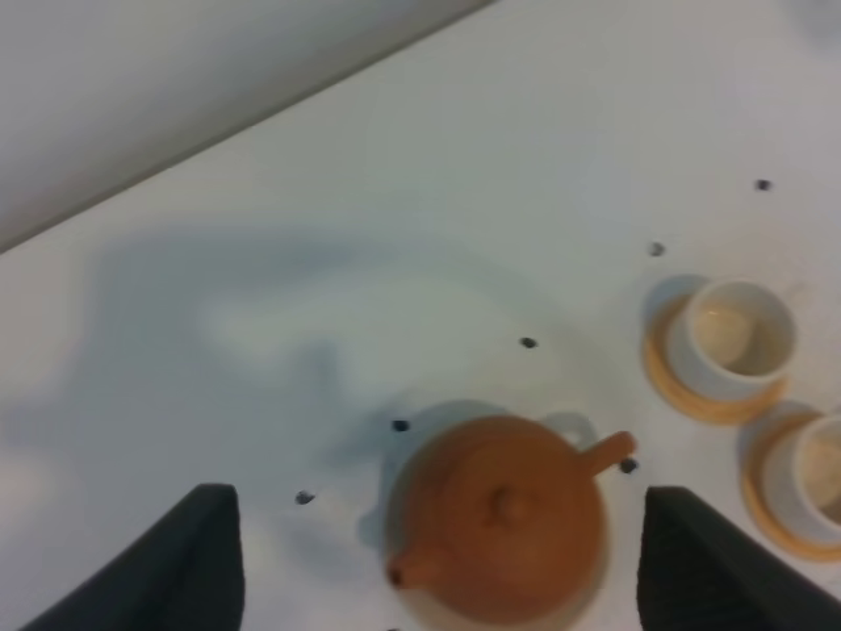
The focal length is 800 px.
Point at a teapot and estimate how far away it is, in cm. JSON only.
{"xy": [500, 519], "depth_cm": 31.8}
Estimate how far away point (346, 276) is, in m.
0.431
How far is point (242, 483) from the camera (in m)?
0.392
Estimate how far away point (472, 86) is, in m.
0.478
